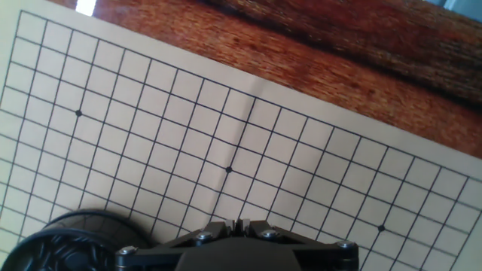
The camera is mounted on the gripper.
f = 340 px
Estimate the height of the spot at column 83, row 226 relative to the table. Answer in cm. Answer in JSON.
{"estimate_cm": 4.0}
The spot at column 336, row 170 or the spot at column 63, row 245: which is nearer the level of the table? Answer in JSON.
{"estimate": "spot at column 336, row 170"}
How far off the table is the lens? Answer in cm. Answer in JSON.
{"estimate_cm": 28.9}
